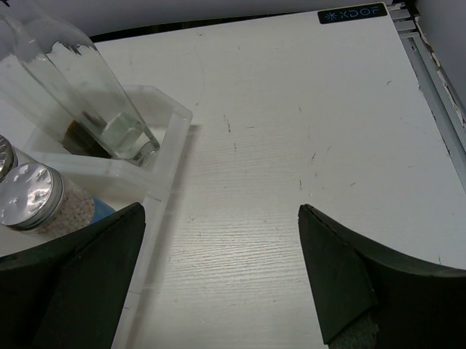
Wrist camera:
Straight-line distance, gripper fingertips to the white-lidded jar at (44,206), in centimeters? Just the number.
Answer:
16.5
